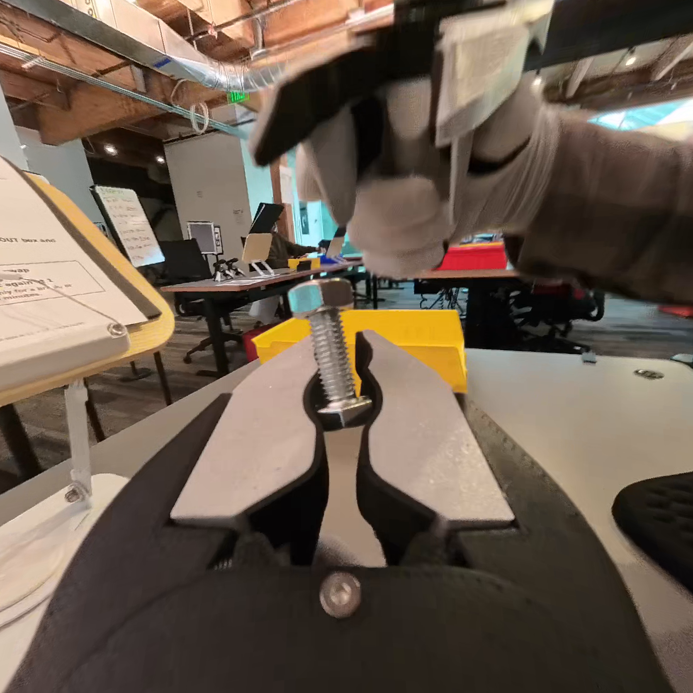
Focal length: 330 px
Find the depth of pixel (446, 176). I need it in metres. About 0.165 metres.
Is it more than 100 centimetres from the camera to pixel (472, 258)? Yes.
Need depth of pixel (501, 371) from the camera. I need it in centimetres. About 57.2 centimetres.
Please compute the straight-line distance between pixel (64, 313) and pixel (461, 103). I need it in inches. About 11.8 inches.
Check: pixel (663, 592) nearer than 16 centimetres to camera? No.
